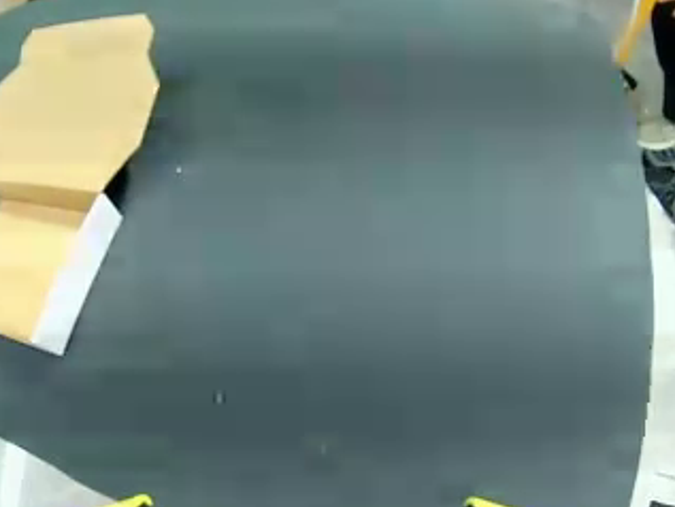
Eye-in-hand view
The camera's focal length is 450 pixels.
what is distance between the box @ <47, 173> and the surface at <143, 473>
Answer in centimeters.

29.3 centimeters

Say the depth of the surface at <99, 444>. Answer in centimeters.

30.3 centimeters

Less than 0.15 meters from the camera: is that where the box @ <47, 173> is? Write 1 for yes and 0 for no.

0

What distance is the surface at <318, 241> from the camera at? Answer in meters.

0.366 meters

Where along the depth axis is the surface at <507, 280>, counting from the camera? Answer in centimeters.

34.7 centimeters

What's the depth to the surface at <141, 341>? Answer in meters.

0.337 meters

